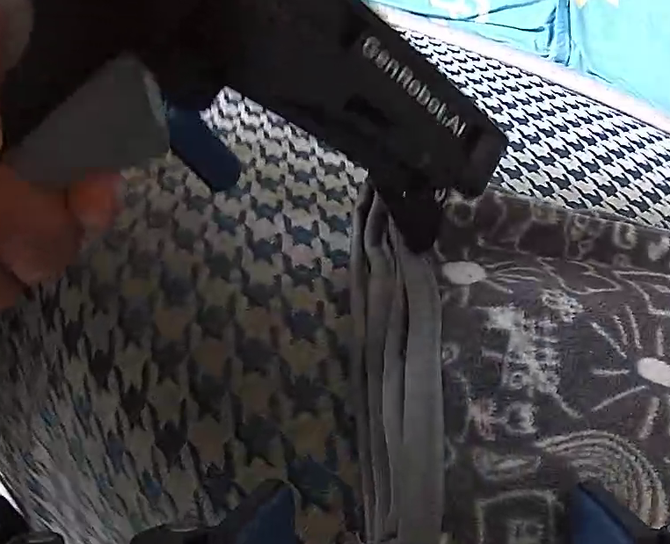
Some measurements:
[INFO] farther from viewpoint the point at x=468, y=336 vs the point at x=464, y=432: The point at x=468, y=336.
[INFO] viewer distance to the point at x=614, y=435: 6.5 in.
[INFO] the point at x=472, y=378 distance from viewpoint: 6.9 in.
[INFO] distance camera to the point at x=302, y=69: 6.1 in.
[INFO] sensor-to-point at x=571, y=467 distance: 5.9 in.
